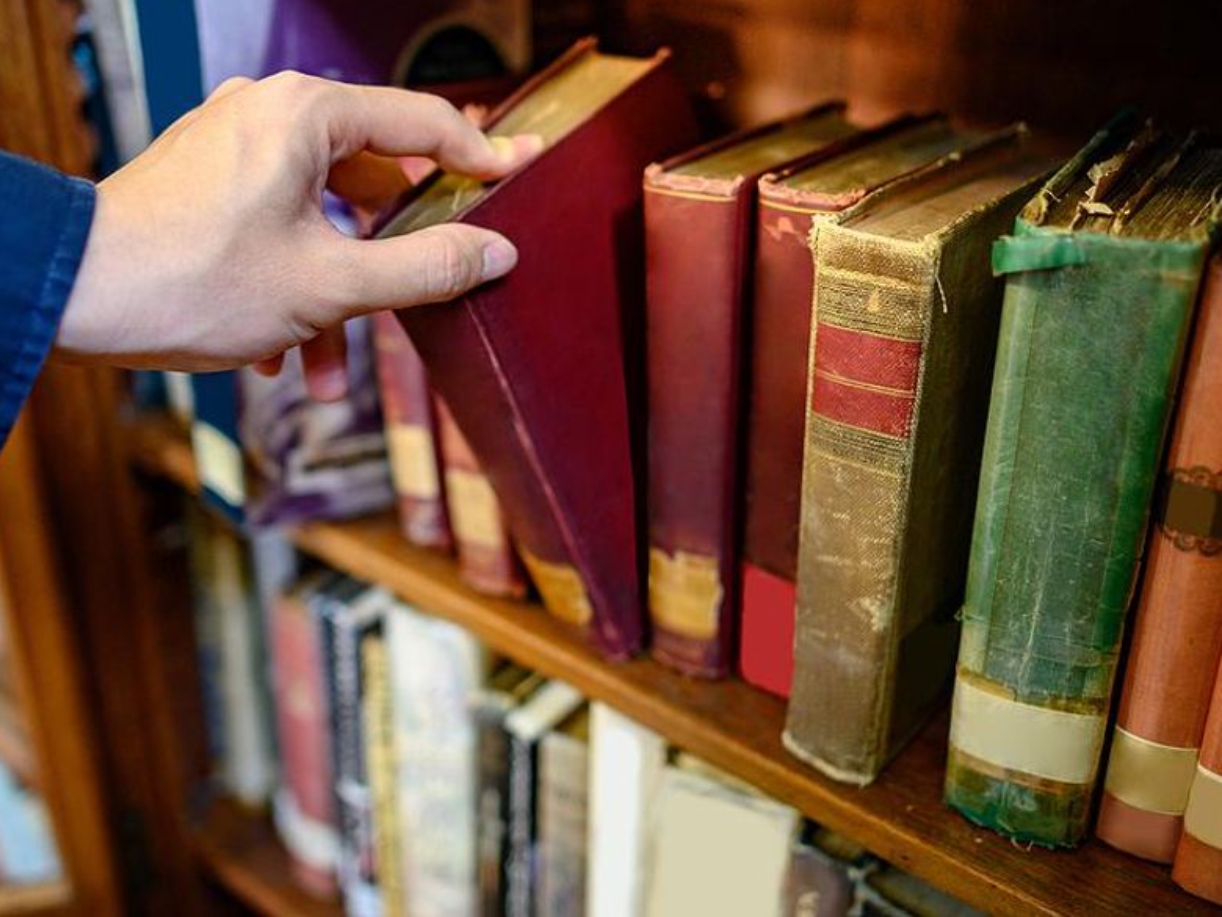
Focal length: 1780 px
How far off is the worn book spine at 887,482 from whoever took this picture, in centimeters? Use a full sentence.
Relative to the camera, the worn book spine at 887,482 sits at a depth of 67.7 centimeters.
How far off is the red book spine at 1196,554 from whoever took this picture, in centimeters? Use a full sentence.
Relative to the camera, the red book spine at 1196,554 sits at a depth of 64.6 centimeters.
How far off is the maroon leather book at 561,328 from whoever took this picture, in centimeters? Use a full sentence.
Relative to the camera, the maroon leather book at 561,328 sits at a depth of 76.2 centimeters.
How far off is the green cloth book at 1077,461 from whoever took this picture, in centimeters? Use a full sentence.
Relative to the camera, the green cloth book at 1077,461 sits at a depth of 64.2 centimeters.
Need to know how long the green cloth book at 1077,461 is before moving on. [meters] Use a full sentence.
The true length of the green cloth book at 1077,461, not its pixel size, is 0.262 meters.
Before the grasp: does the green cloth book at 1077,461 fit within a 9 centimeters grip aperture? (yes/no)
yes
